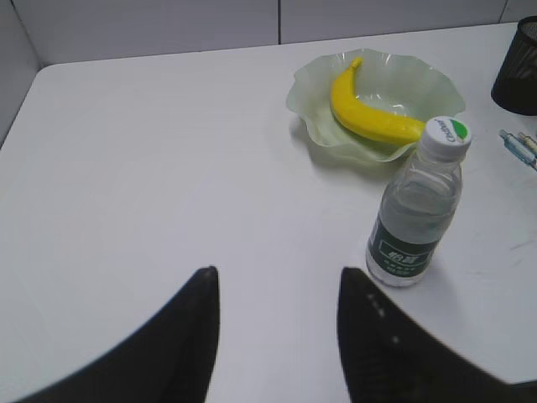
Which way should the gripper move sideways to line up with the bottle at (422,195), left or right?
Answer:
Right
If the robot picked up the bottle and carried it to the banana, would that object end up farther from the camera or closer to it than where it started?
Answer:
Farther
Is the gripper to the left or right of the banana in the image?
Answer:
Left
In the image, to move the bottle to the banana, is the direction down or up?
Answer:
Up
